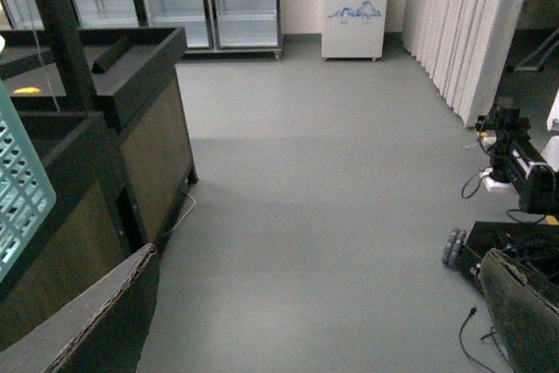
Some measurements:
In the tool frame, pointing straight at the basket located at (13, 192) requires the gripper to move down.
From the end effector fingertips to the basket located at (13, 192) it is 35.8 cm.
